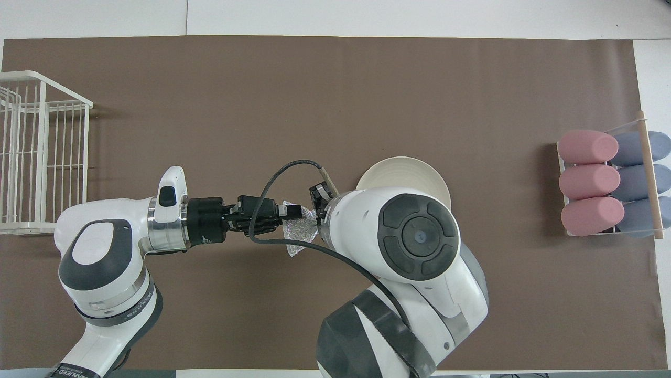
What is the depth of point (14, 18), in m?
0.92
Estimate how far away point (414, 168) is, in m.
0.85
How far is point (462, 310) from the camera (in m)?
0.33
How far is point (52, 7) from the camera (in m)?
0.92
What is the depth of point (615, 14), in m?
0.91
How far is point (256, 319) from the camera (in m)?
0.82
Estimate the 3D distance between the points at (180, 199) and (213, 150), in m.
0.35
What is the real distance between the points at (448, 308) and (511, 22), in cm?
86.5
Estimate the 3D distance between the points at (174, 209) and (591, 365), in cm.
93.8
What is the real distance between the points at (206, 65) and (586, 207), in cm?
90.8
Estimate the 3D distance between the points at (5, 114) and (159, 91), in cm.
30.6
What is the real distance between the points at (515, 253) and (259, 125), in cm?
68.0
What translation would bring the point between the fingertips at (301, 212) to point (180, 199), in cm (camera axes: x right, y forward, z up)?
-17.8, -6.0, 2.4
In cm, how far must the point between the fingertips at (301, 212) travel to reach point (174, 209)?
19.6
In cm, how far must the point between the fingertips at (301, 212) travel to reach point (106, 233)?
28.0
